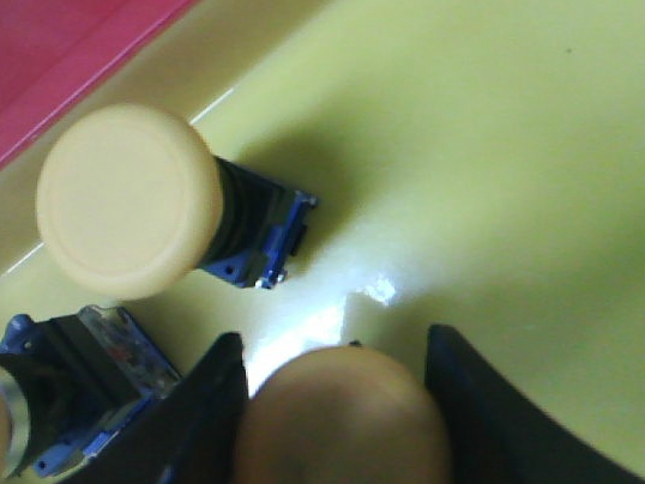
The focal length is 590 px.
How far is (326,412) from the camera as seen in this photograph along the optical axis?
3.70 inches

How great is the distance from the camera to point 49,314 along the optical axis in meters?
0.20

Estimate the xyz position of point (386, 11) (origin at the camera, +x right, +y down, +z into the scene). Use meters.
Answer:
(0.020, -0.072, 0.180)

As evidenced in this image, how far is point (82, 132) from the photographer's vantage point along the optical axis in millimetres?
117

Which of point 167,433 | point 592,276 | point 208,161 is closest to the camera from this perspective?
point 167,433

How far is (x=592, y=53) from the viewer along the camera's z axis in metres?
0.16

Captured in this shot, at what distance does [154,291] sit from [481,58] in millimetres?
117

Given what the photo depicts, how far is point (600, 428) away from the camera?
159 mm

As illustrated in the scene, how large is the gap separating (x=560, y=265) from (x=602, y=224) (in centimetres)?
1.6

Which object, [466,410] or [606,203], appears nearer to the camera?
[466,410]

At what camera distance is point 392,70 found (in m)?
0.18

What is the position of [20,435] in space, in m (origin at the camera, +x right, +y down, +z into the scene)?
(-0.063, 0.040, 0.128)

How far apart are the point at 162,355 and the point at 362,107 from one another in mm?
100

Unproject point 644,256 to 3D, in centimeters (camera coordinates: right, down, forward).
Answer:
(8.7, 0.4, 15.8)

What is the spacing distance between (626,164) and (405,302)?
73 mm

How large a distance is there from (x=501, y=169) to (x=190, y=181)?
0.319 ft

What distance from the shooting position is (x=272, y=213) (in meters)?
0.15

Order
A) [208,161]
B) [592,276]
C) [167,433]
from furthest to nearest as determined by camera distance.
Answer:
1. [592,276]
2. [208,161]
3. [167,433]

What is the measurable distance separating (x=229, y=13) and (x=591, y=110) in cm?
10.8

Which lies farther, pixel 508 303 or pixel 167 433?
pixel 508 303

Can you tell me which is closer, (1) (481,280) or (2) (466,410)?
(2) (466,410)

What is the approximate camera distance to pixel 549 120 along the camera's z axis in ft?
0.55

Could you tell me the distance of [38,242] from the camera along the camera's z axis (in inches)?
8.06
